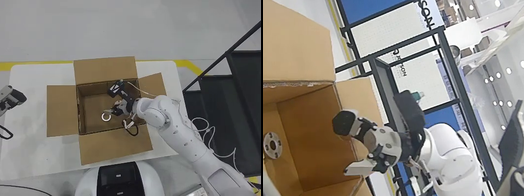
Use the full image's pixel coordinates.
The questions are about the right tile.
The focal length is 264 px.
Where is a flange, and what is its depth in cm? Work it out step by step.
Location: (274, 144)
Endpoints: (267, 133), (276, 158)
Apparent size = √((276 - 267)² + (158 - 133)²) = 27 px
Actual size ≈ 5.5 cm
Depth = focal length × actual size / apparent size = 264 × 5.5 / 27 = 53.8 cm
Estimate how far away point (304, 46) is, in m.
0.47
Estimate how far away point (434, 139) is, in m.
0.54
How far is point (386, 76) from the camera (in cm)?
136.1
